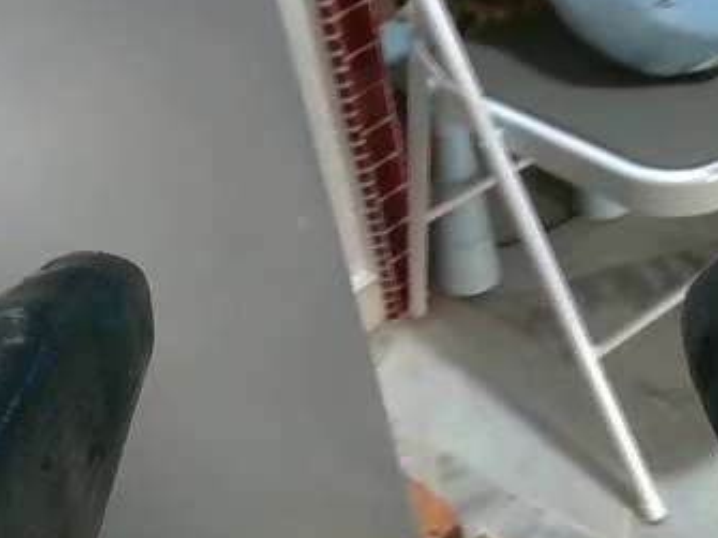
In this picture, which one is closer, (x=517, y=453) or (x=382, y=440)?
(x=382, y=440)

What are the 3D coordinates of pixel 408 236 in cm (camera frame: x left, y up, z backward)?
(-6.0, 4.0, -107.6)

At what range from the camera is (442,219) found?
106.6cm

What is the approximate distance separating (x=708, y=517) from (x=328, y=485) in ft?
1.776

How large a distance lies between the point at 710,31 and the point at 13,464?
0.748m

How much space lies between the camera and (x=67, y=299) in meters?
0.082

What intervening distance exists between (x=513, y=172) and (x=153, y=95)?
20.83 inches

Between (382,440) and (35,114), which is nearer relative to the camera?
(35,114)

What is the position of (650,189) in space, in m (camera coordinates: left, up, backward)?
(-0.223, 0.061, -0.662)

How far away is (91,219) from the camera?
1.025ft

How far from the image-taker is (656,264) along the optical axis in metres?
1.128

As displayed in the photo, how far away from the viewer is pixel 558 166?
0.737 meters

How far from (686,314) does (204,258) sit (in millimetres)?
274

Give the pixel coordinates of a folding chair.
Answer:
[689,123]

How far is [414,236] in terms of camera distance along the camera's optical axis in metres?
1.043

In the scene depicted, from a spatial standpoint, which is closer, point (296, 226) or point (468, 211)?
point (296, 226)

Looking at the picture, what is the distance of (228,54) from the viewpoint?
0.326 meters

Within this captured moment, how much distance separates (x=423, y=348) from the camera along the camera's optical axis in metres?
1.107
